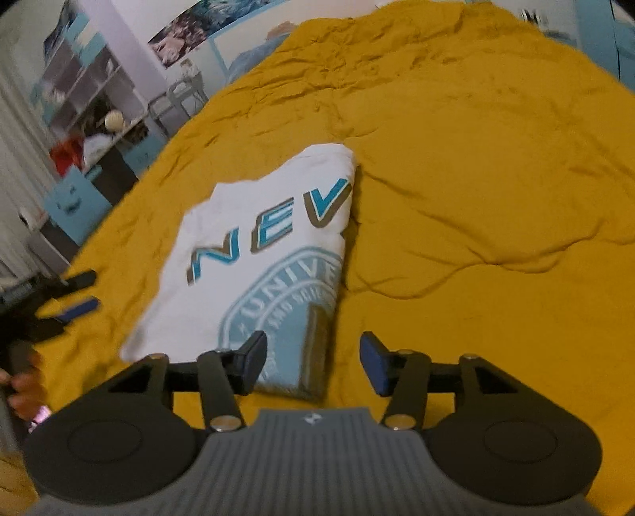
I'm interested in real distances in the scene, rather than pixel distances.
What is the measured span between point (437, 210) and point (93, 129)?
2.97 m

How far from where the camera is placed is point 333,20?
3.177ft

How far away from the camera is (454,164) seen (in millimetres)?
296

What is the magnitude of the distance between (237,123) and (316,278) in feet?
2.87

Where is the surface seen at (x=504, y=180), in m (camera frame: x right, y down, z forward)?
(0.193, -0.091, 0.250)

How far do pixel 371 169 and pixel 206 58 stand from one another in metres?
1.90

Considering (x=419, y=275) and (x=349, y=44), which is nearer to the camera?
(x=419, y=275)

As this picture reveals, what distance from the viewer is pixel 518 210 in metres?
0.22

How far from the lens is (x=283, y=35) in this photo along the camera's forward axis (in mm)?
1118

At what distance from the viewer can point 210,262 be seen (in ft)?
1.06

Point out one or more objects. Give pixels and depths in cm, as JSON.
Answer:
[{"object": "white T-shirt", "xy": [258, 238], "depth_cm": 30.4}, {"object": "blue drawer chest", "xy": [72, 199], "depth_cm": 144.1}, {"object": "mustard-yellow bedcover", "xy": [476, 199], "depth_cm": 25.2}]

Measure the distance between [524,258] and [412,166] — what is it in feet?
0.59

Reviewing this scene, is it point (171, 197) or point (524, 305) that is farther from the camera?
point (171, 197)

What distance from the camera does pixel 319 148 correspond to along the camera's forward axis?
374 millimetres

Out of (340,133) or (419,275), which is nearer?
(419,275)

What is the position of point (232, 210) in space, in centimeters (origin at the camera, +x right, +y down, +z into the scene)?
(-10.7, -7.8, 37.9)

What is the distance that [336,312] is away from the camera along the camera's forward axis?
0.801 ft

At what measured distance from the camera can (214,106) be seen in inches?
40.04
